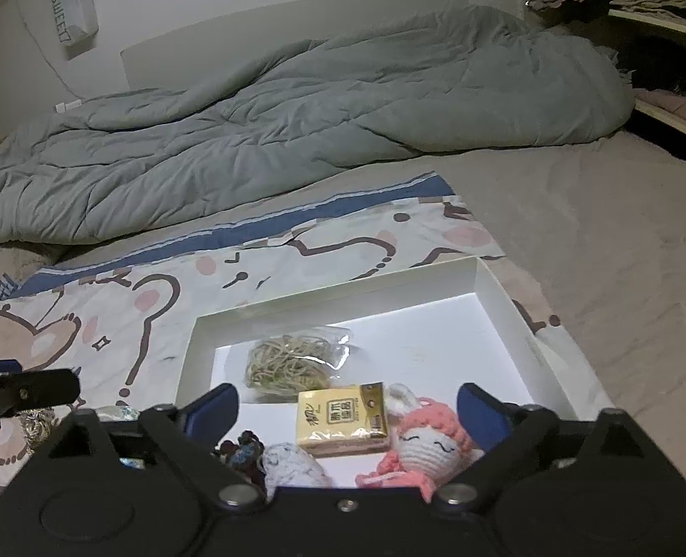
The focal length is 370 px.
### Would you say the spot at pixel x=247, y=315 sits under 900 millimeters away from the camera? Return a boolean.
true

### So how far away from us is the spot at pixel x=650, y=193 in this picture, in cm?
53.2 centimeters

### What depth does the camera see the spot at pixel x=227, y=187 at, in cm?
71.1 centimeters

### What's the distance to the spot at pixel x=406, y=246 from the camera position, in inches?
19.3 inches

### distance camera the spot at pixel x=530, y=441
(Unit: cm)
6.9 centimeters

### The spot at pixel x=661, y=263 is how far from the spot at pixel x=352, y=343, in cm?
46.4 centimeters

